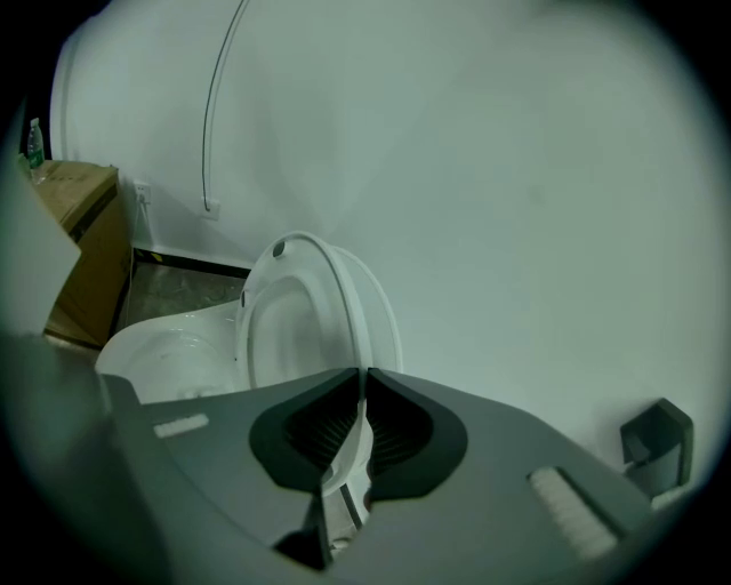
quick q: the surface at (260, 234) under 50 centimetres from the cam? no
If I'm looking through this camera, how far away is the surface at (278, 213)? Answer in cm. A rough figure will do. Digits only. 69
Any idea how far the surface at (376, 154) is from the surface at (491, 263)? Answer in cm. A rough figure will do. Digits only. 63
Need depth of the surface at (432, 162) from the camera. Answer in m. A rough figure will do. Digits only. 0.45
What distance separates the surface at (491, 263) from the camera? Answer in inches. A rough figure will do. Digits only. 12
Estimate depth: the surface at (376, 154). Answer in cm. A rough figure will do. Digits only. 61
